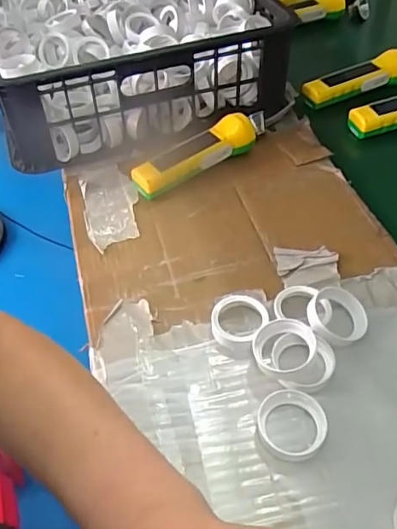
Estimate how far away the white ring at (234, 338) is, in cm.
47.9
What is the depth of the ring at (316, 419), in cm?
40.4
